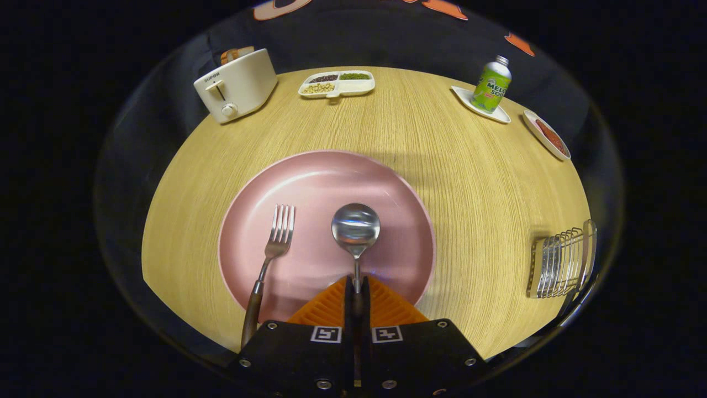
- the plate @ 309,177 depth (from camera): 207 mm.
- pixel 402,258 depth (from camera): 163 mm.
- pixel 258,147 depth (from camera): 247 mm.
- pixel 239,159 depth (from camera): 238 mm.
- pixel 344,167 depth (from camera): 205 mm.
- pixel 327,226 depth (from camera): 184 mm.
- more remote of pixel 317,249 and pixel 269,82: Pixel 269,82.
